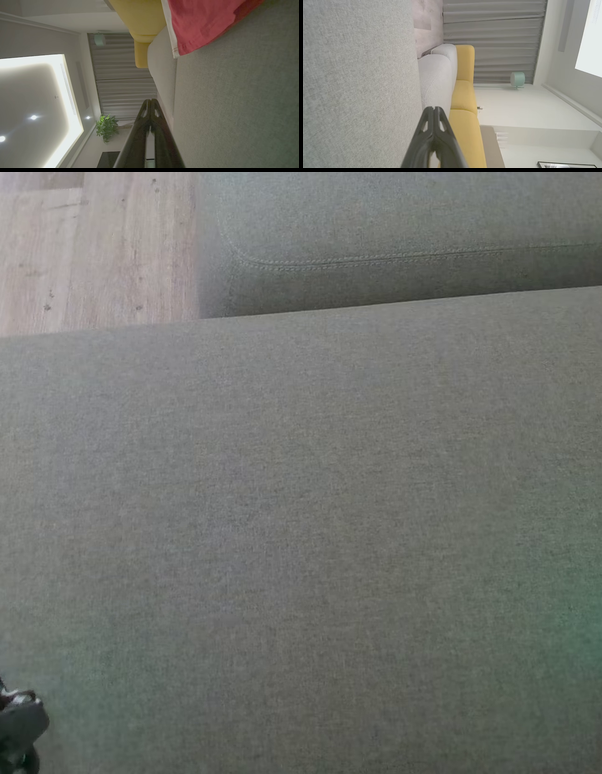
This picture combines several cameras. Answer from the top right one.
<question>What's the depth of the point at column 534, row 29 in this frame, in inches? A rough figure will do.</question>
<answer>139 in.</answer>
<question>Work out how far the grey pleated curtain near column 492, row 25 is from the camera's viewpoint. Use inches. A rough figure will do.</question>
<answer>140 in.</answer>
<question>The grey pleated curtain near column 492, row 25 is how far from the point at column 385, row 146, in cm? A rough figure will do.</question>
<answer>372 cm.</answer>
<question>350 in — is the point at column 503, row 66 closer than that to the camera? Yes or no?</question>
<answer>Yes.</answer>
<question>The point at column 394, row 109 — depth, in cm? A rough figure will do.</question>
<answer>22 cm.</answer>
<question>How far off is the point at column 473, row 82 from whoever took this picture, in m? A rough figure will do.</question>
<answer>3.92 m.</answer>
